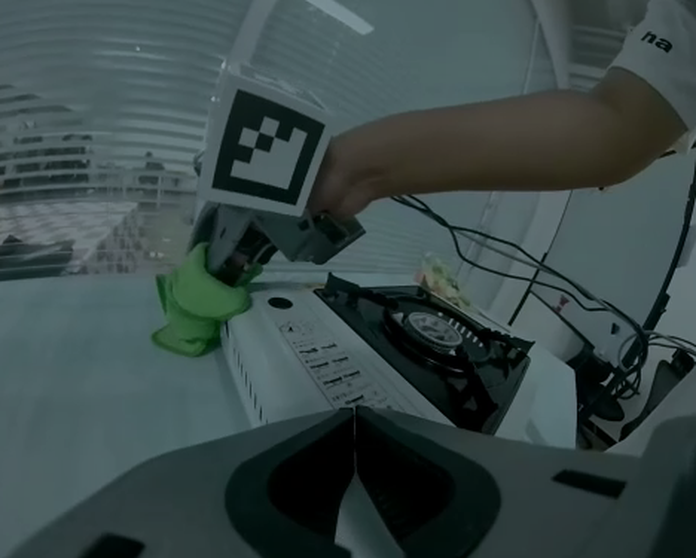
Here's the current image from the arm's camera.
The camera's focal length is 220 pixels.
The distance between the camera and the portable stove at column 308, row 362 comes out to 14.0 cm.
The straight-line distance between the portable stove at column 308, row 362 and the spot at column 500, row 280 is 204.7 cm.
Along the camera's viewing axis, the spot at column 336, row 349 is 16.2 cm out.
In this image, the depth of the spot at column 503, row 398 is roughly 15.4 cm.
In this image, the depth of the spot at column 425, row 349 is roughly 19.1 cm.
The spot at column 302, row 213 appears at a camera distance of 14.2 cm.
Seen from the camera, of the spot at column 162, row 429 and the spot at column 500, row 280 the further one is the spot at column 500, row 280.
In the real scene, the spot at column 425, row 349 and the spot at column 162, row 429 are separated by 23.6 cm, point to point.
